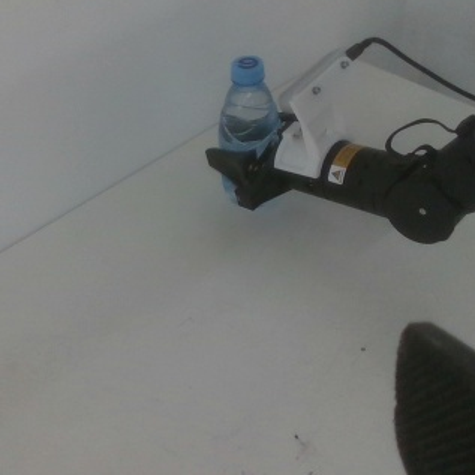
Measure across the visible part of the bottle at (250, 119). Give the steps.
Actual size ≈ 8.4 cm
Edges: (244, 150), (262, 64)
Apparent size = √((262 - 244)² + (150 - 64)²) = 88 px
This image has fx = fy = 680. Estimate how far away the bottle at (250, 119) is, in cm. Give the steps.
Distance = focal length × actual size / apparent size = 680 × 8.4 / 88 = 64.9 cm
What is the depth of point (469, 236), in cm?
66.5
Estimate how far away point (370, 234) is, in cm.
68.2
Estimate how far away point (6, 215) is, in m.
0.720
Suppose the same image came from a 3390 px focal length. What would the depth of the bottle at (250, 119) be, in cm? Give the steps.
Distance = focal length × actual size / apparent size = 3390 × 8.4 / 88 = 323.6 cm
